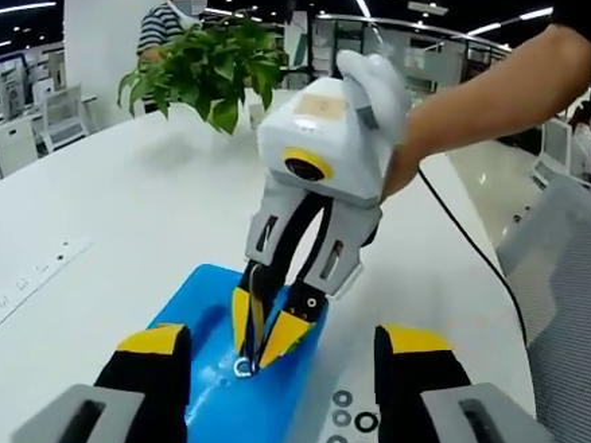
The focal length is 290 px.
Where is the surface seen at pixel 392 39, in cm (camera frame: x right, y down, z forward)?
(211.6, -377.9, 486.9)

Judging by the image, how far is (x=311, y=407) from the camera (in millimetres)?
191

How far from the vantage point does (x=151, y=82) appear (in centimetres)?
48.0

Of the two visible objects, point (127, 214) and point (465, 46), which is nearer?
point (127, 214)

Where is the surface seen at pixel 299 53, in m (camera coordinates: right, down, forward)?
(0.040, -1.140, 1.696)

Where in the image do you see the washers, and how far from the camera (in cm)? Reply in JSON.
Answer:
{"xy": [365, 422], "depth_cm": 17.8}

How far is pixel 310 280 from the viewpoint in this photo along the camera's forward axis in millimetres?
178

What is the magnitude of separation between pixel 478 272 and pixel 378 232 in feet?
0.518

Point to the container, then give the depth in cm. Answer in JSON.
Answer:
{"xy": [229, 428], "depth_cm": 16.8}

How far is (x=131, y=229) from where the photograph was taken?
1.222ft

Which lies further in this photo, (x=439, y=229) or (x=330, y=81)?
(x=439, y=229)

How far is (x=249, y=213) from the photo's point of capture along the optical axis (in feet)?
1.405

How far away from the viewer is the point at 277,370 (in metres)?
0.216

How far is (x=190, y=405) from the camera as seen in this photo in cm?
17.9

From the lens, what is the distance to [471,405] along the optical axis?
0.169ft

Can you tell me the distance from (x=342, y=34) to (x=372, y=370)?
647.0 cm

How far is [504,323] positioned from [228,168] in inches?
21.52

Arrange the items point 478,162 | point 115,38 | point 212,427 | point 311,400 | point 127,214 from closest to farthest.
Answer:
point 212,427, point 311,400, point 127,214, point 115,38, point 478,162

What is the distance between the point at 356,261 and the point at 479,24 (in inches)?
261.61
